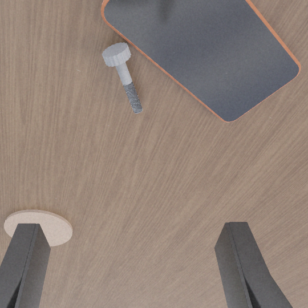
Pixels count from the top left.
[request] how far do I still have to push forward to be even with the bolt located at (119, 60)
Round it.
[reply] 12 centimeters.
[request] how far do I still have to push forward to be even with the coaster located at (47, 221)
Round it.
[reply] 13 centimeters.
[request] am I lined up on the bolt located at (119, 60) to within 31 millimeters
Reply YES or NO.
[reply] YES
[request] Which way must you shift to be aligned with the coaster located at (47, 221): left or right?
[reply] Hmm, left.
